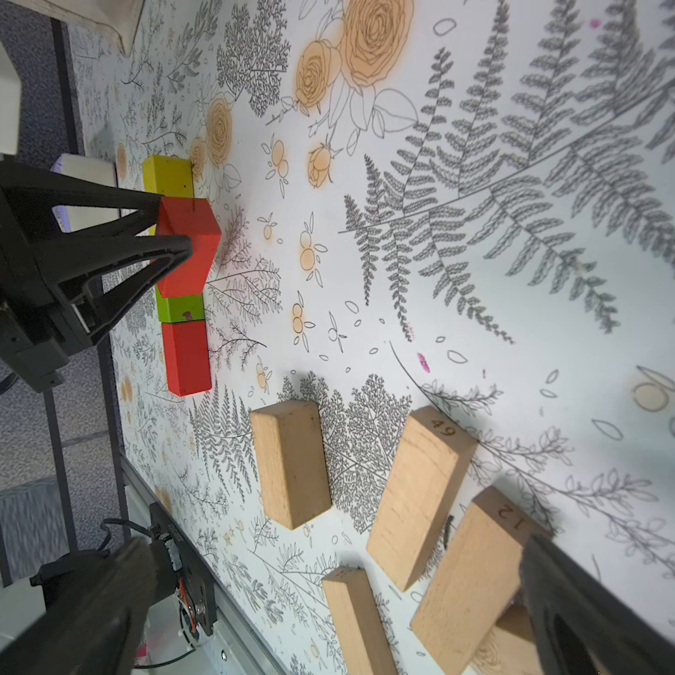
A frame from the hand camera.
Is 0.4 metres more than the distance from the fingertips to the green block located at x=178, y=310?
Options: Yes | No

Yes

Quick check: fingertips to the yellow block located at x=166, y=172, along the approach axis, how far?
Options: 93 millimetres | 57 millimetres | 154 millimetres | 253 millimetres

253 millimetres

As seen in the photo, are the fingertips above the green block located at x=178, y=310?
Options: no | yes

no

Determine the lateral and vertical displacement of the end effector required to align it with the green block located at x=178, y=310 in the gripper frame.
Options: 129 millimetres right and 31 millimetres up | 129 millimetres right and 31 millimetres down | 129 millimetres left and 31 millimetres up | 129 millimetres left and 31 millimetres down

129 millimetres left and 31 millimetres down

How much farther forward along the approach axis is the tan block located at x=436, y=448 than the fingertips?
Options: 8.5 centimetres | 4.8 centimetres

4.8 centimetres

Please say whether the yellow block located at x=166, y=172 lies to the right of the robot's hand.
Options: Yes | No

No

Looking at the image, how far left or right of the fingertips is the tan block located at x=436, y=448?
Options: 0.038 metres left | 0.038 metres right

0.038 metres right

